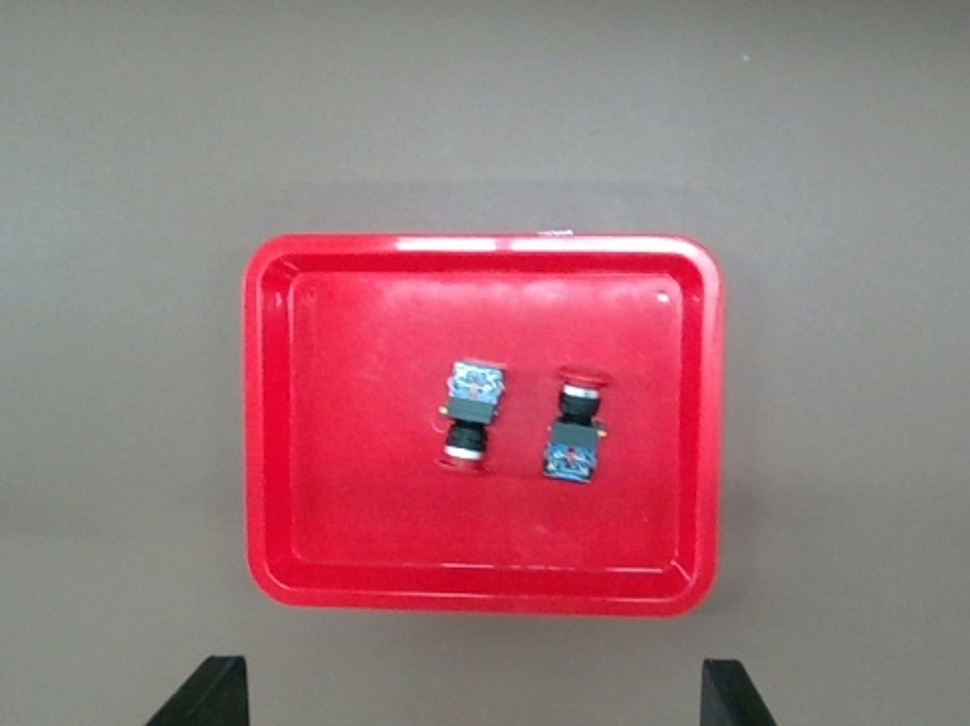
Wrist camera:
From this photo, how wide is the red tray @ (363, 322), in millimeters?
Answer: 329 millimeters
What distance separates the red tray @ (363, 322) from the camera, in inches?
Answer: 22.1 inches
